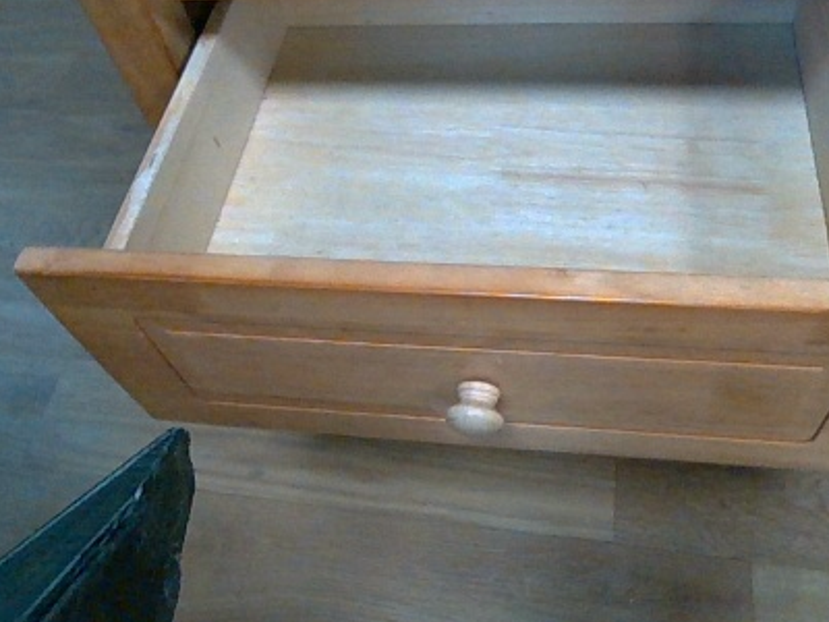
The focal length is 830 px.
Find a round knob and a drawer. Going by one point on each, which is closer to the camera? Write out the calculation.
Round knob: at (475, 415), depth ≈ 34.1 cm
Drawer: at (618, 214), depth ≈ 44.0 cm
Compare the depths: 34.1 < 44.0
Closer to the camera: round knob
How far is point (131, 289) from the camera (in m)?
0.326
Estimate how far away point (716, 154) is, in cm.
45.6
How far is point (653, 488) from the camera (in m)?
0.650
